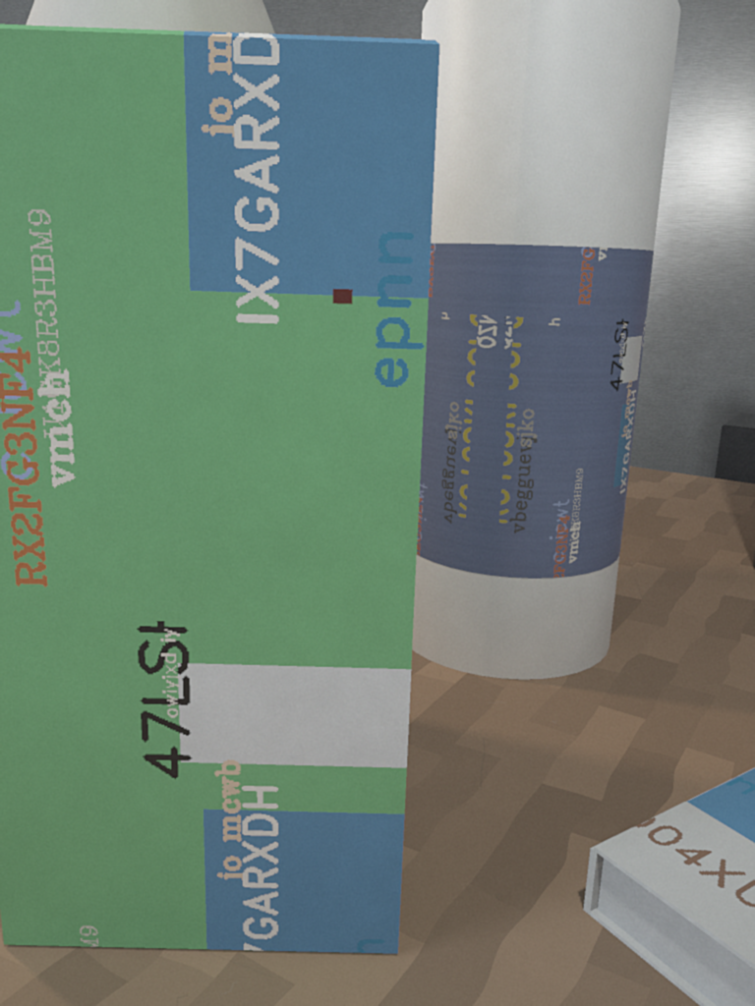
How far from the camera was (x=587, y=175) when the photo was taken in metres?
0.277

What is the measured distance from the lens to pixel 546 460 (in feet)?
0.987

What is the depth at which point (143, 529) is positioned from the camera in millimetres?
165

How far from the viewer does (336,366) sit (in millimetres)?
157

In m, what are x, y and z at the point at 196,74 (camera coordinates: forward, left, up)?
(0.144, 0.030, 0.071)

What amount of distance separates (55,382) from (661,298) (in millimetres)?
2486

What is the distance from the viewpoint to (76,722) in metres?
0.176

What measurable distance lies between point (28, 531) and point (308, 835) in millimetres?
85

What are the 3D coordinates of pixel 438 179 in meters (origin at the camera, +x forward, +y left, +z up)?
(0.295, -0.021, 0.110)

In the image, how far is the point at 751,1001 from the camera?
173 millimetres

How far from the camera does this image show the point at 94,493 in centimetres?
16.3

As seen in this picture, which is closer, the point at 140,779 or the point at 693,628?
the point at 140,779

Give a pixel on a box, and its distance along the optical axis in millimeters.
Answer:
(209, 482), 163 millimeters

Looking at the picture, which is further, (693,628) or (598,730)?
(693,628)

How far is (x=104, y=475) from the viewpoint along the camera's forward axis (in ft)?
0.533

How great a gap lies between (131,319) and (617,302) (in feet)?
0.624

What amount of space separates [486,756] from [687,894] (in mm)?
90

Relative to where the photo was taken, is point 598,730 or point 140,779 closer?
point 140,779
